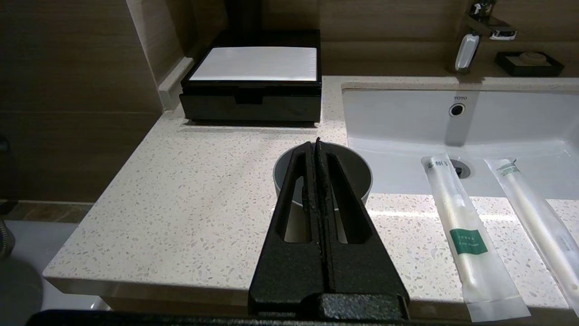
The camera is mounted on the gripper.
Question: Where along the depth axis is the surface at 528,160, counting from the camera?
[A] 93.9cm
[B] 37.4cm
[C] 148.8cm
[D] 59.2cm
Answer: D

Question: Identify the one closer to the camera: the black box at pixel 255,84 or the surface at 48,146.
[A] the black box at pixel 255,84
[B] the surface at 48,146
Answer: A

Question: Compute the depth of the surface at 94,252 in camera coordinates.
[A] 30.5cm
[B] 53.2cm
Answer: A

